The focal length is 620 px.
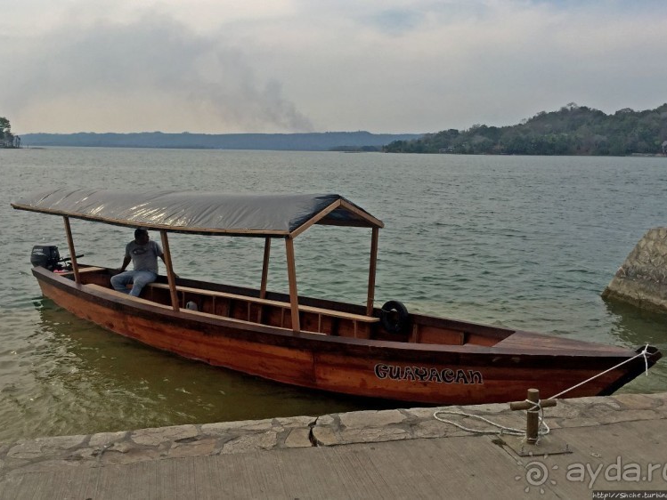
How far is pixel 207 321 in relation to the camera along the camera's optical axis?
893 cm

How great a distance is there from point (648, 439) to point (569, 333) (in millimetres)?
7508

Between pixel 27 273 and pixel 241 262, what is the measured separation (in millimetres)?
6318

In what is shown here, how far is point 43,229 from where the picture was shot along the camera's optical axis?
2636 cm

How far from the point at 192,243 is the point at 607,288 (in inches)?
589

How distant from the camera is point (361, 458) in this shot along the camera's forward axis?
4670 millimetres

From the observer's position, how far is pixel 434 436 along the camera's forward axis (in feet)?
16.5

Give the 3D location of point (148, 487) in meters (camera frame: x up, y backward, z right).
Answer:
(-1.63, -4.23, -1.27)

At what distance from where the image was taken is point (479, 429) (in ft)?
17.0

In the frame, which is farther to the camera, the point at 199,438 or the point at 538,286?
the point at 538,286

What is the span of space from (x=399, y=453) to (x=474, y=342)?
3.78 m

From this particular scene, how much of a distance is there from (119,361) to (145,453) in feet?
18.0

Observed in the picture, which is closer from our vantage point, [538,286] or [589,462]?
[589,462]

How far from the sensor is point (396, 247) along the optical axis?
2302cm

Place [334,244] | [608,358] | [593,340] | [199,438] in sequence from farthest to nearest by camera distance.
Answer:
[334,244], [593,340], [608,358], [199,438]

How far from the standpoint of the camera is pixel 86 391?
28.9 ft

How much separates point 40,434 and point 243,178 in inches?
2805

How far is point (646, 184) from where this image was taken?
66589 millimetres

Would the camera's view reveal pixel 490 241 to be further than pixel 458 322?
Yes

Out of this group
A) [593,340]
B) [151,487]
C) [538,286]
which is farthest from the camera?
[538,286]

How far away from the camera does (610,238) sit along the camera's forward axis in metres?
25.7

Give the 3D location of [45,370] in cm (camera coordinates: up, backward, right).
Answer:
(-186, -955, -444)

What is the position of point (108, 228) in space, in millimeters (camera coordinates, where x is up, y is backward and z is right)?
(967, -27432, -9989)
